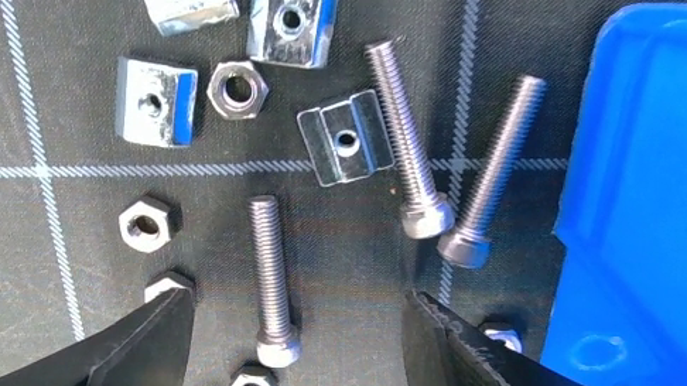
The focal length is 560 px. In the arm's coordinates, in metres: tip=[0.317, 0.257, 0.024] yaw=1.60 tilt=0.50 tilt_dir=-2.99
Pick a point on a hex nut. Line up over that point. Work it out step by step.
Hex nut: at (238, 88)
Going straight down, the gripper lands at: (296, 290)
Gap right in the picture ≈ -0.014 m
Gap up in the picture ≈ 0.055 m
Picture right, in the arm's axes = (cos(yaw), sin(yaw)) = (cos(1.60), sin(1.60)) = (-0.029, 1.000)
Picture up, in the arm's axes = (-sin(yaw), cos(yaw)) = (-1.000, -0.029)
Move = gap right × picture right + gap up × picture up = -0.014 × (-0.029, 1.000) + 0.055 × (-1.000, -0.029) = (-0.055, -0.016) m
Target = tip + move = (0.317, 0.257) + (-0.055, -0.016) = (0.262, 0.241) m
Distance to move = √((-0.055)² + (-0.016)²) = 0.057 m
Already lined up (within 0.02 m)? 0.057 ≥ 0.02, so no
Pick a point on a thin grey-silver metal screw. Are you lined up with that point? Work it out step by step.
Thin grey-silver metal screw: at (279, 338)
Going straight down, the gripper lands at: (296, 290)
Gap right in the picture ≈ -0.004 m
Gap up in the picture ≈ -0.015 m
Picture right, in the arm's axes = (cos(yaw), sin(yaw)) = (cos(1.60), sin(1.60)) = (-0.029, 1.000)
Picture up, in the arm's axes = (-sin(yaw), cos(yaw)) = (-1.000, -0.029)
Move = gap right × picture right + gap up × picture up = -0.004 × (-0.029, 1.000) + (-0.015) × (-1.000, -0.029) = (0.015, -0.004) m
Target = tip + move = (0.317, 0.257) + (0.015, -0.004) = (0.332, 0.253) m
Distance to move = √(0.015² + (-0.004)²) = 0.016 m
Lined up (within 0.02 m)? 0.016 < 0.02, so yes
